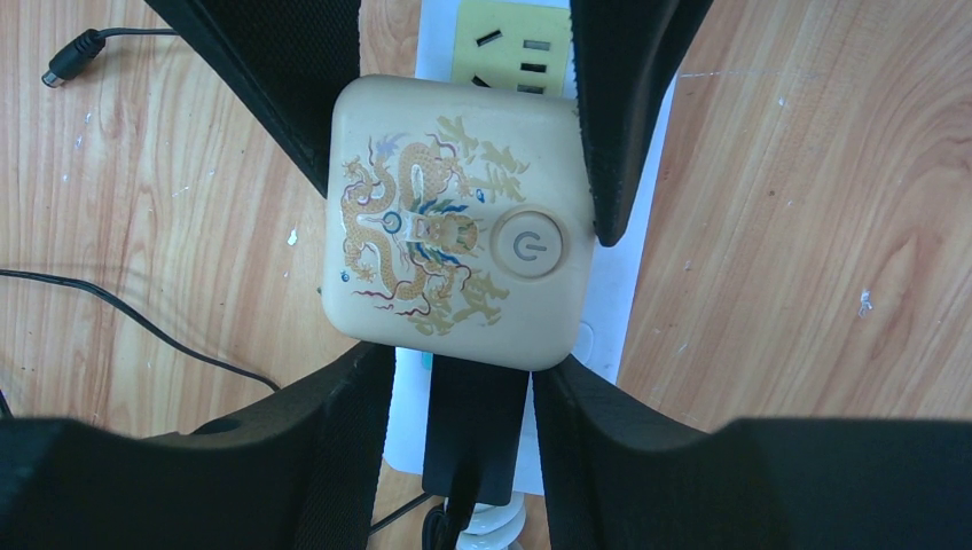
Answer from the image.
Suppose the black plug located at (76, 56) doesn't move. Would the gripper need to move left to come in line with it? Write 1 for yes and 0 for no. 1
with the white power strip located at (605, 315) as reference, is the black plug up or down in the image up
Say the white power strip slides left. Does it end up farther from the gripper? Write 1 for yes and 0 for no. 0
